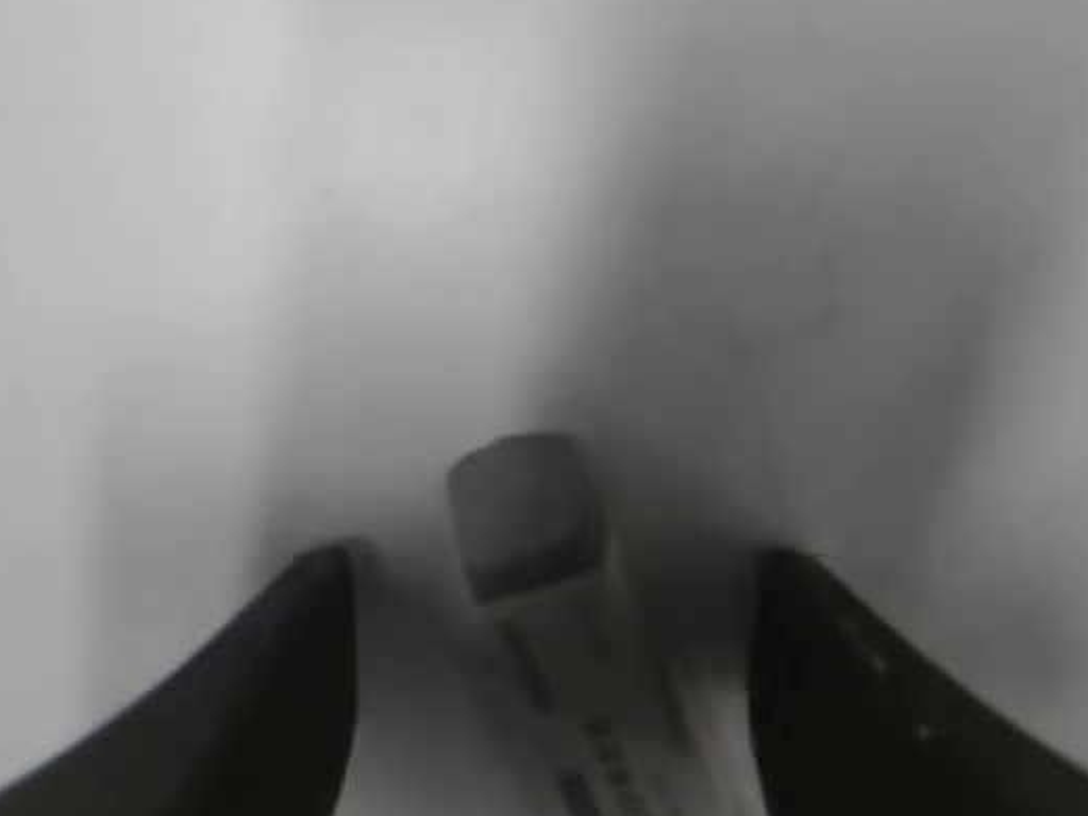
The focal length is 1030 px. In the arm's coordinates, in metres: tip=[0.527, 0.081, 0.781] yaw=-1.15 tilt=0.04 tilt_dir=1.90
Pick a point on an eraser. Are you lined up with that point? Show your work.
Eraser: pixel (559, 620)
Spot straight below the gripper: (551, 657)
Offset right in the picture ≈ 0.000 m
Offset up in the picture ≈ 0.005 m
Picture right, in the arm's axes = (cos(yaw), sin(yaw)) = (cos(-1.15), sin(-1.15)) = (0.408, -0.913)
Picture up, in the arm's axes = (-sin(yaw), cos(yaw)) = (0.913, 0.408)
Move = offset right × picture right + offset up × picture up = 0.000 × (0.408, -0.913) + 0.005 × (0.913, 0.408) = (0.005, 0.002) m
New position = tip + move = (0.527, 0.081) + (0.005, 0.002) = (0.532, 0.083) m
Distance to move = √(0.005² + 0.002²) = 0.005 m
Lined up (within 0.02 m)? 0.005 < 0.02, so yes
